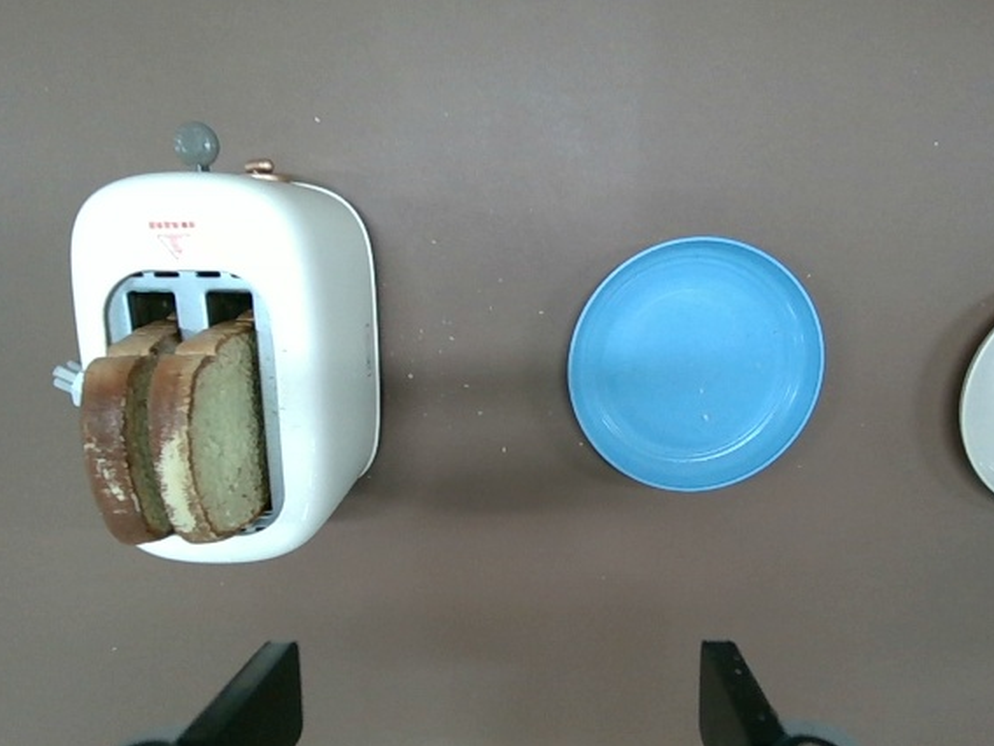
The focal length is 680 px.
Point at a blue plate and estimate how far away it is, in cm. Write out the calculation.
Pixel: (697, 365)
Opposite edges: (567, 364), (825, 364)
Span in pixels = 825 - 567 = 258 px
Physical span ≈ 19.9 cm
Distance = focal length * physical span / span in pixels = 680 * 19.9 / 258 = 52.4 cm
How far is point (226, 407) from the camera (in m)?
0.348
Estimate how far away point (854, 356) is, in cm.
54.8
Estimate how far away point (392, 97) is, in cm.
48.9
